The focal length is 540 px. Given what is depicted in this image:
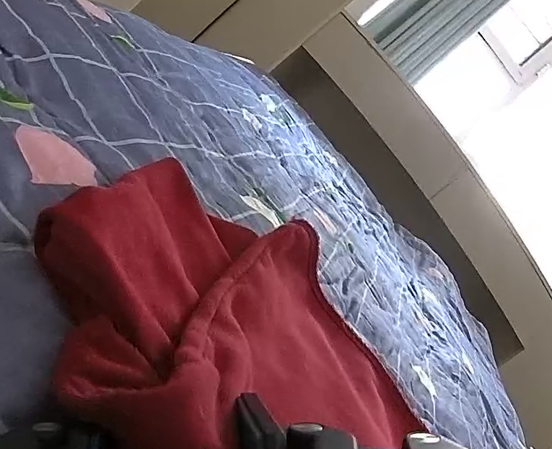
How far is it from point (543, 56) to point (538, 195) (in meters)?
0.665

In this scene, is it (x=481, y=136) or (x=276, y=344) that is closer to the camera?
(x=276, y=344)

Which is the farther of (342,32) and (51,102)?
(342,32)

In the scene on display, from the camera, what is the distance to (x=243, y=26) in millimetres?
1851

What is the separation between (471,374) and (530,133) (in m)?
1.856

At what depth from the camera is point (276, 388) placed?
0.224 metres

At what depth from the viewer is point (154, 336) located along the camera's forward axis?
15.1cm

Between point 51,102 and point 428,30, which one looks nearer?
point 51,102

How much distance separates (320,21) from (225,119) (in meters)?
1.400

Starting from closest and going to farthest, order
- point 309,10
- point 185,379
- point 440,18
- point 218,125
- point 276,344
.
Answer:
point 185,379 → point 276,344 → point 218,125 → point 309,10 → point 440,18

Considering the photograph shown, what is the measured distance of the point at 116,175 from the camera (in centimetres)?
27.2

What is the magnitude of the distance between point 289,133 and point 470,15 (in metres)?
1.634

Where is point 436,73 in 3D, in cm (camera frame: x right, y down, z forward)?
(74.8, -68.7, 230.7)

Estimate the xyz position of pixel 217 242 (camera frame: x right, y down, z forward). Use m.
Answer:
(-0.028, 0.009, 0.261)

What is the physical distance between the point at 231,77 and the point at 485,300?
1.528 meters

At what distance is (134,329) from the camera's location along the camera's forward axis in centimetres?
14.9

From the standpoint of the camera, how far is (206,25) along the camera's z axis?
187.4 cm

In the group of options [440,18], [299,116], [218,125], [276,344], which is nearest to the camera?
[276,344]

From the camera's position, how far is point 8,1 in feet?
0.970

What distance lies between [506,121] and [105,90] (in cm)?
233.5

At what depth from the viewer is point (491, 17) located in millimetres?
2098

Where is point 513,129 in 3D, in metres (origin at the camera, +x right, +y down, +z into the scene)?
(1.113, -0.450, 2.298)

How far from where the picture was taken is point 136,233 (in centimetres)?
18.6
